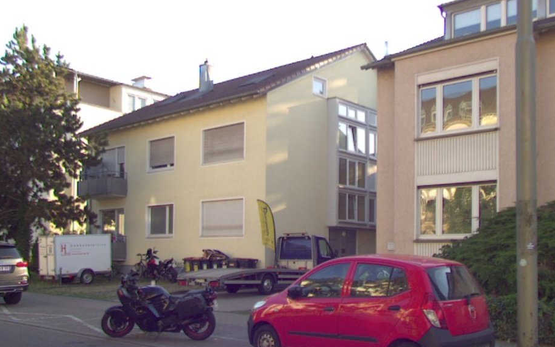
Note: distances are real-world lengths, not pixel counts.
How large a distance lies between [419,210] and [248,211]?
326 inches

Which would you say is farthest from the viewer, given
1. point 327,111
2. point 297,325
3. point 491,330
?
point 327,111

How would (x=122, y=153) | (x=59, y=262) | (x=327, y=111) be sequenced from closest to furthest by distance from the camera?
(x=59, y=262) < (x=327, y=111) < (x=122, y=153)

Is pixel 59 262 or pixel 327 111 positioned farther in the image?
pixel 327 111

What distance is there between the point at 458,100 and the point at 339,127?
760 centimetres

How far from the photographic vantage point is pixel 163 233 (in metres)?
29.0

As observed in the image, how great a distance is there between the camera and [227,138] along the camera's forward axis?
87.0ft

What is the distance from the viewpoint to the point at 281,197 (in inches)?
995

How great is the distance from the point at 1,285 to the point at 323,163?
601 inches

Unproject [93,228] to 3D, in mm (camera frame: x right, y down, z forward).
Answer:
(-9937, 2928, 32609)

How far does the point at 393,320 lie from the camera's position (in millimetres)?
7077

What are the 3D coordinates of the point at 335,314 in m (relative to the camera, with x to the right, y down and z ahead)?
(0.75, 1.75, 7.67)

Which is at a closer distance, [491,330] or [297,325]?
[491,330]

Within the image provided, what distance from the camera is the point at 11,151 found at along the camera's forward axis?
1020 inches

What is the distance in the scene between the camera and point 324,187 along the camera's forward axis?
27.6 m

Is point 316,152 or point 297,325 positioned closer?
point 297,325

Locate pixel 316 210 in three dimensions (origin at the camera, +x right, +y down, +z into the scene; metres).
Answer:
(1.72, 1.60, 26.97)

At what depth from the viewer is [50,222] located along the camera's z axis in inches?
1152

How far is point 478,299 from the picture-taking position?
24.0 feet

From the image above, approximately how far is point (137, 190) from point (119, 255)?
329 cm

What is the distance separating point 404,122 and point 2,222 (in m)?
18.0

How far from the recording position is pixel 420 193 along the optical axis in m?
19.0

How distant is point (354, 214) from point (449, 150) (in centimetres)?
1051
